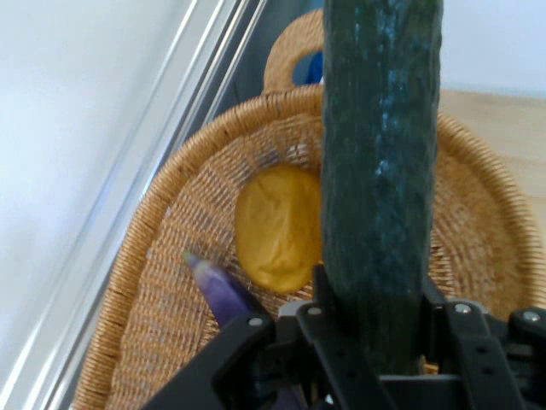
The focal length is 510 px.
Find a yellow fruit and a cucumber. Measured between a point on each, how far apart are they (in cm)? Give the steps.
Yellow fruit: at (277, 209), depth ≈ 33.3 cm
Cucumber: at (381, 43), depth ≈ 12.9 cm
Offset in the image plane ≈ 5.0 cm
Depth offset = 33.3 - 12.9 = 20.4 cm
Straight-line distance = √(offset in the image plane² + depth offset²) = √(5.0² + 20.4²) = 21.0 cm
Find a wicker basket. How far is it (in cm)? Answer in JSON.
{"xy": [156, 320], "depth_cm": 37.9}
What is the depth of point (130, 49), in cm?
48.7
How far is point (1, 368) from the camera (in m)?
0.46
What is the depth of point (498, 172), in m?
0.28
